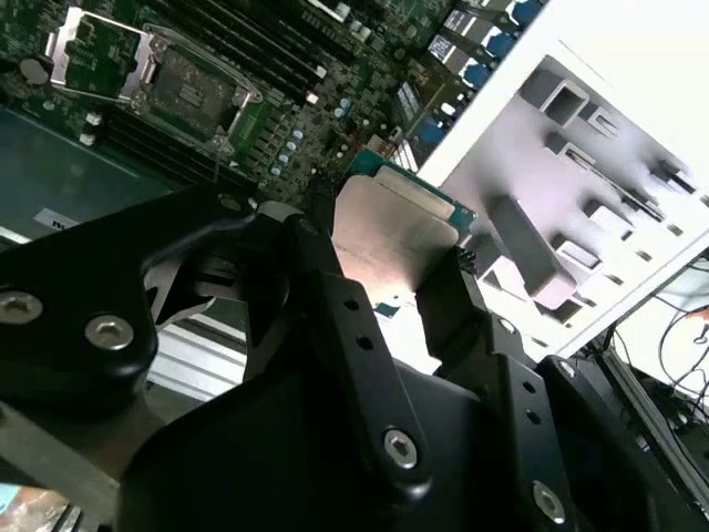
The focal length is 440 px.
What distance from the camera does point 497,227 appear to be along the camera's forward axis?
435 millimetres

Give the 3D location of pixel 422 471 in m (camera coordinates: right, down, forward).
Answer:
(0.010, 0.029, 0.061)

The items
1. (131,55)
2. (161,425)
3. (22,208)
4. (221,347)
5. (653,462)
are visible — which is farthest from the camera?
(221,347)

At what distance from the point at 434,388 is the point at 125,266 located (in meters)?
0.061

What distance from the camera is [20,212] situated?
296 millimetres

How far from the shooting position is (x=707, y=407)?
1.787 m

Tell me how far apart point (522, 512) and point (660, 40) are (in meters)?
0.446

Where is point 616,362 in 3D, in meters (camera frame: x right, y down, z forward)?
(0.798, 0.299, 1.317)

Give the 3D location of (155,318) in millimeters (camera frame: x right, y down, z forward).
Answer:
(-41, 11, 92)

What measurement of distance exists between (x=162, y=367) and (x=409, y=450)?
592 mm

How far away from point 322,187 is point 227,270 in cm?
4.5

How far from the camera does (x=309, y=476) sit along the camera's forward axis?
61 millimetres

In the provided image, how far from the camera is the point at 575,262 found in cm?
47.2

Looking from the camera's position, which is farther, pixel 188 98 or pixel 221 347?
pixel 221 347

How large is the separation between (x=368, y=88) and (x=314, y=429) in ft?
1.142

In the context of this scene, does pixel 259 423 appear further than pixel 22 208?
No

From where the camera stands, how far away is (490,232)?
0.465 meters

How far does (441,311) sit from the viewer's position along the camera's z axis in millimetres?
138

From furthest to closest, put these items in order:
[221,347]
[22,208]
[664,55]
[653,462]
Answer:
1. [221,347]
2. [664,55]
3. [22,208]
4. [653,462]

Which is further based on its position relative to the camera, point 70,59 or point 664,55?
point 664,55

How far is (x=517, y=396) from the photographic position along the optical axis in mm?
87

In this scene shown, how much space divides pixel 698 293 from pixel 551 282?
1.470 metres

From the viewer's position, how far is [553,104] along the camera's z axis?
1.236ft
